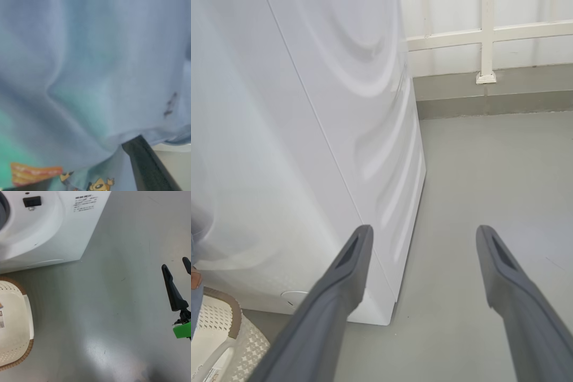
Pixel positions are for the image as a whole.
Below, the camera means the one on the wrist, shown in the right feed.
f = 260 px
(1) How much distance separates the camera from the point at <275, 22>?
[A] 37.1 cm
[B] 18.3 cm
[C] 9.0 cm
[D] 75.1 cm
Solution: [B]
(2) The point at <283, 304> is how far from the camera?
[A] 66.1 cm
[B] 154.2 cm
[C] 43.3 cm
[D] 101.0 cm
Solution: [C]
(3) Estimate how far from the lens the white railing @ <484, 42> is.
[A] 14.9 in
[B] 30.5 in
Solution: [B]
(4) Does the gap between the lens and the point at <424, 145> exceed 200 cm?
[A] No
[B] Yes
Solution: [A]
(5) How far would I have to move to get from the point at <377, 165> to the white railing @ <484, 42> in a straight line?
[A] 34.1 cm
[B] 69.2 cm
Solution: [B]
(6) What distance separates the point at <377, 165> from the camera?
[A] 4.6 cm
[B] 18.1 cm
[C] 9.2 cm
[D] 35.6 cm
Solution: [D]
